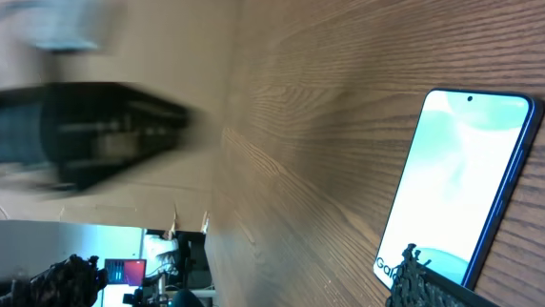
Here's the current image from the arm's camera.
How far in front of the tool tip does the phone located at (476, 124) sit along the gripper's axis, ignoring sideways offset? 10.9 centimetres
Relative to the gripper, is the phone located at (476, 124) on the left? no
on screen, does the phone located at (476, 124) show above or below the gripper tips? above
